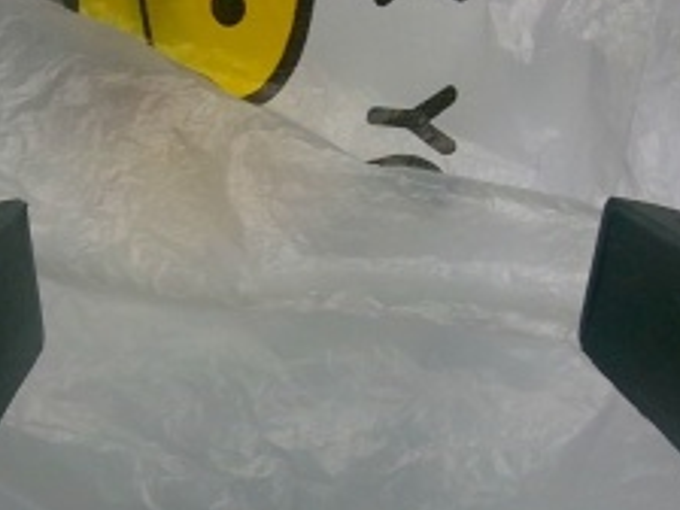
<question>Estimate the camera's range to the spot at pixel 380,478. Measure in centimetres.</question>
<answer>The camera sees the spot at pixel 380,478 at a depth of 19.9 centimetres.</answer>
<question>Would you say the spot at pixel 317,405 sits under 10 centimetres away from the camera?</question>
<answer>nope</answer>
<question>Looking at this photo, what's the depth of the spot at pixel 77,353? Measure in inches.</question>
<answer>The distance between the lens and the spot at pixel 77,353 is 7.8 inches.</answer>
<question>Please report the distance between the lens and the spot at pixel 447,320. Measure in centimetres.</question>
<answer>The spot at pixel 447,320 appears at a camera distance of 22.7 centimetres.</answer>
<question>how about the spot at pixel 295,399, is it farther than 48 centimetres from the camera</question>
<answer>nope</answer>
